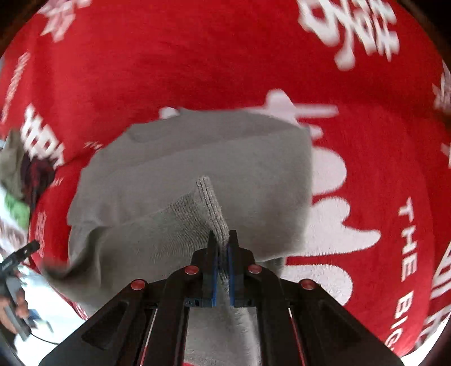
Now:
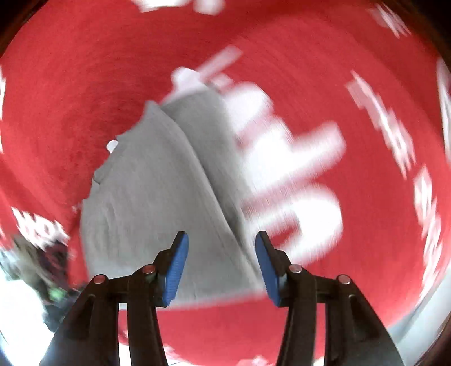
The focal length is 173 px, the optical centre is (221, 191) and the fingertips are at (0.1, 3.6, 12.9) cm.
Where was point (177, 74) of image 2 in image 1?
[275, 94]
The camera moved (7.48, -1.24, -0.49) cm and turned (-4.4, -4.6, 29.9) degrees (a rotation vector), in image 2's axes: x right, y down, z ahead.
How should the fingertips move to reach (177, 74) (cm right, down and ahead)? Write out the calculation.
In image 1: (275, 94)
Lens distortion: too large to triangulate
Depth by eye: about 20.8 cm
Right of the camera: about -6.5 cm
Down from the camera: about -17.3 cm
From the fingertips = (right, down, depth) - fingertips = (-6.5, -17.3, 20.8) - (0.1, 3.6, 12.9) = (-6.6, -20.9, 7.9) cm
Between the fingers? no
